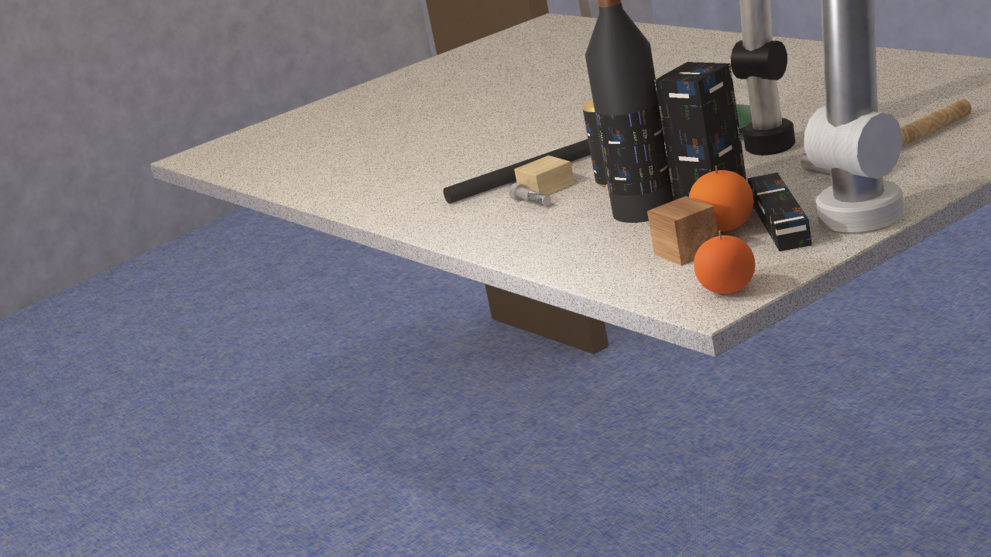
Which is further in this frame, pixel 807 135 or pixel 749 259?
pixel 807 135

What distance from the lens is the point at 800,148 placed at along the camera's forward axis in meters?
2.373

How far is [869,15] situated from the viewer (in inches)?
77.58

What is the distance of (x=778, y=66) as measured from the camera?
233.5 centimetres

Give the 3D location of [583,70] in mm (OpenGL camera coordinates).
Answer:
(161, 381, -2981)

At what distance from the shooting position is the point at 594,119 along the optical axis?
233.2 cm

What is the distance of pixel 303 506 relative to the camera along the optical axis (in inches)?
140.72

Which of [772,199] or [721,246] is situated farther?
[772,199]

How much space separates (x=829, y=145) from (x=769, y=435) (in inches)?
60.69

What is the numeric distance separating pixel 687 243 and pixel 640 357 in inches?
75.34

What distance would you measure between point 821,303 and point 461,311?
977 millimetres

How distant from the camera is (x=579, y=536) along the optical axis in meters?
3.244

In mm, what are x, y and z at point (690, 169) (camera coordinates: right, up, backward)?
(261, 147, -2178)

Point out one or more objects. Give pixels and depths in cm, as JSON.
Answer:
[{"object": "bottle", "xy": [627, 115], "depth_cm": 216.1}, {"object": "cube", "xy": [681, 229], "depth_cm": 203.8}]

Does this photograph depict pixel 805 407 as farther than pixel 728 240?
Yes

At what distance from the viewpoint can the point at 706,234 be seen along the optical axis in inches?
81.07

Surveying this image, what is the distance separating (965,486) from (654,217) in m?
1.373

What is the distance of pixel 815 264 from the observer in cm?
197.8
